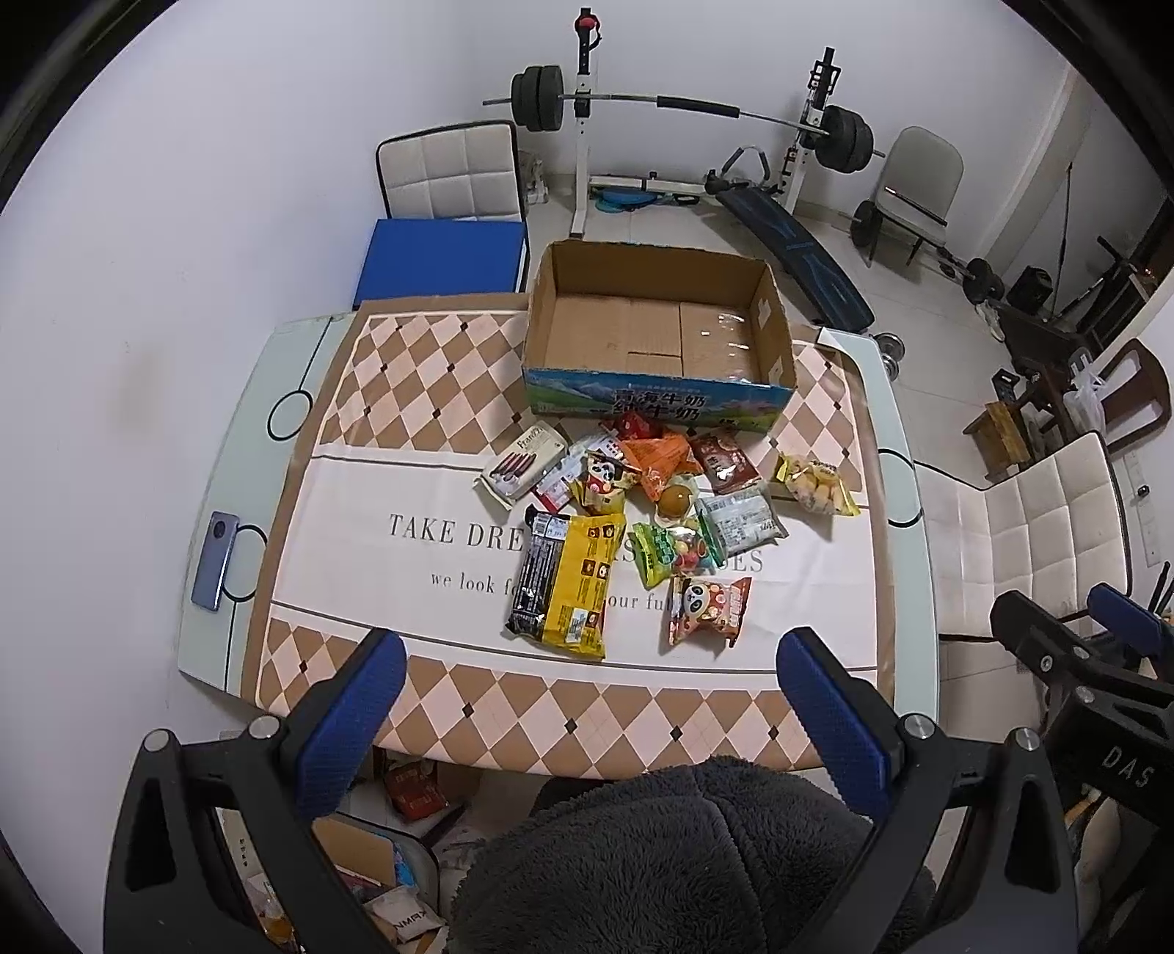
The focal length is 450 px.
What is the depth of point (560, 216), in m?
1.88
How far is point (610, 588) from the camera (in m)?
0.52
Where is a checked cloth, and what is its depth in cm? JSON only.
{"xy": [441, 529], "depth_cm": 54.2}
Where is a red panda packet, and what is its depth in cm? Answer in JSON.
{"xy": [709, 610], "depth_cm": 45.8}
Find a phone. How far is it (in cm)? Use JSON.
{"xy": [217, 562], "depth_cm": 51.5}
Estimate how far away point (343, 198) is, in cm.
79.3
